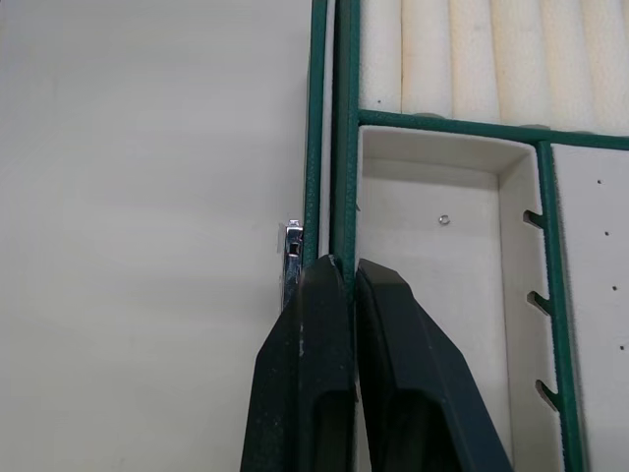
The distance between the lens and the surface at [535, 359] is 105 millimeters.
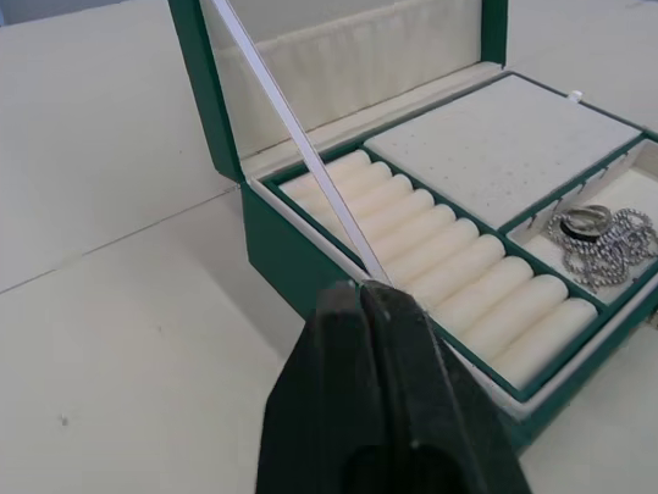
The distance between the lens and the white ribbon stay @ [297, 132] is 186 millimeters.
